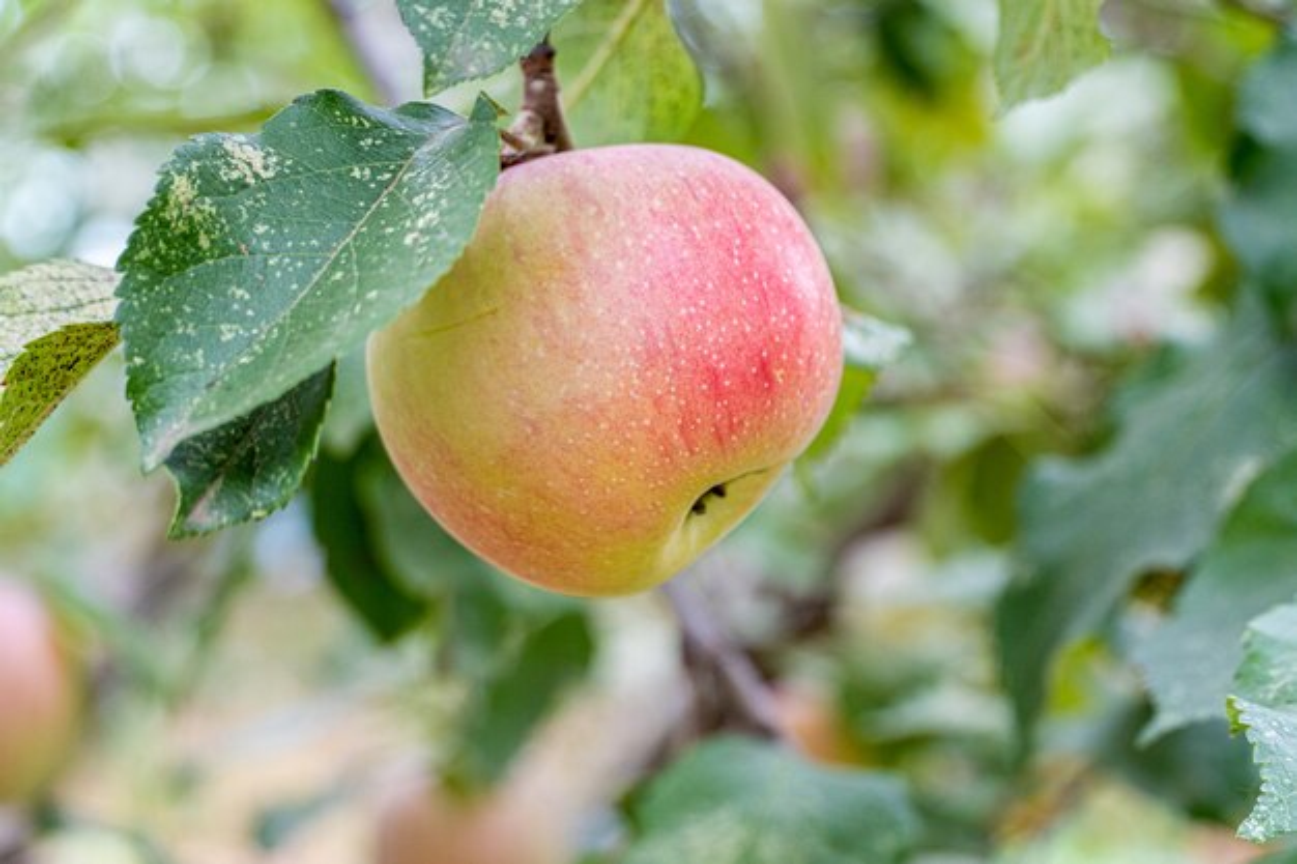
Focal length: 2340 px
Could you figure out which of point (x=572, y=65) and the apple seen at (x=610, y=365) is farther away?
point (x=572, y=65)
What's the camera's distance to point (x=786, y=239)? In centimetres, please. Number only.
38.8
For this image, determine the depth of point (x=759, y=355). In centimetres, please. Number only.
37.8
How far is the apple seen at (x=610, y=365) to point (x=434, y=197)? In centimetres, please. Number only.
3.8
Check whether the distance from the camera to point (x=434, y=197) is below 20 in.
Yes
